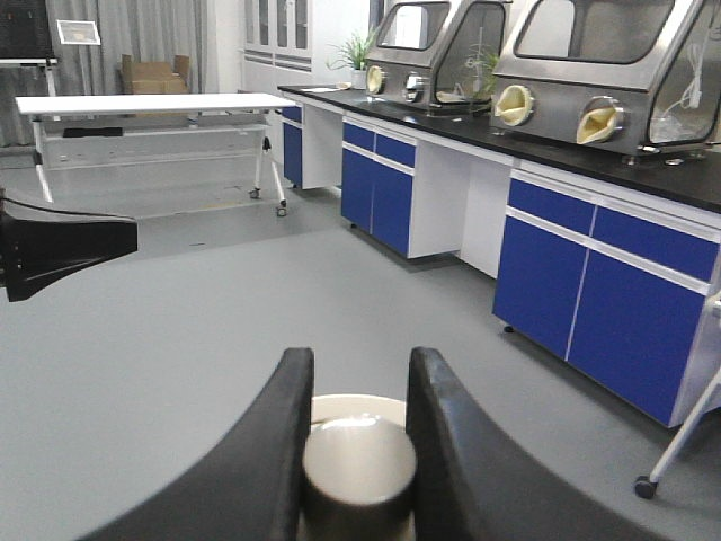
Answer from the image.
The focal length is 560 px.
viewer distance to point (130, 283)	265.6cm
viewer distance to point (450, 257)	302.3cm
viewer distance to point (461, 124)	249.4cm
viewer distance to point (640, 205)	159.7cm
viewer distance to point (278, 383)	10.5cm
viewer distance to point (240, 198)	384.2cm
